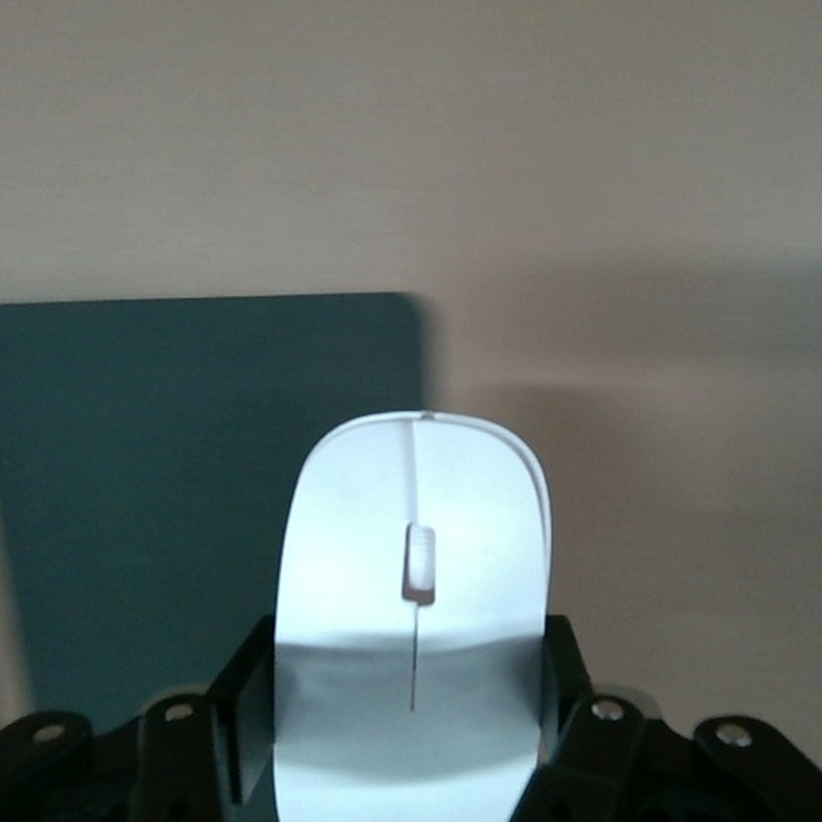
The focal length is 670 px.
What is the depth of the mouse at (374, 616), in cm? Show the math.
True size: about 5.4 cm
Opposite edges: (276, 616), (543, 616)
Size in the image = 543 - 276 = 267 px
Distance from the camera = focal length * true size / size in the image = 670 * 5.4 / 267 = 13.6 cm
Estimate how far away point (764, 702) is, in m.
0.233
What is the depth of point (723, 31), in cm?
19.1
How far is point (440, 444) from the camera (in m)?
0.135
